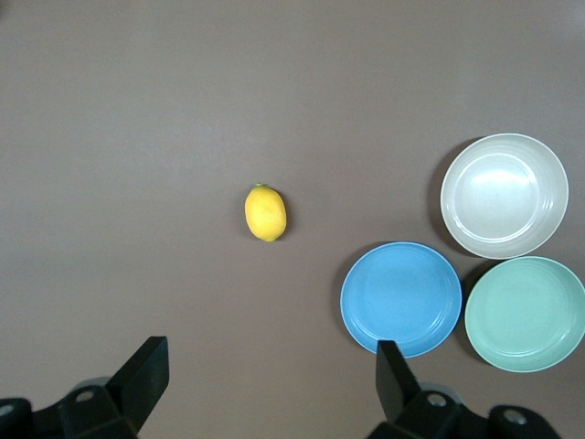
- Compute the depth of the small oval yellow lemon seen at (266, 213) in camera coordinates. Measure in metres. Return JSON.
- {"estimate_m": 0.529}
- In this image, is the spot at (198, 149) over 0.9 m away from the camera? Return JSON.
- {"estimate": false}
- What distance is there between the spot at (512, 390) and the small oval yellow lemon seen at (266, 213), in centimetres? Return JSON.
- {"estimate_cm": 52.7}
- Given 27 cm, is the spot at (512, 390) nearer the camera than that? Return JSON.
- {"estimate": false}
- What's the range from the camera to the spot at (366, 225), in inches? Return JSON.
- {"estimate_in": 23.2}
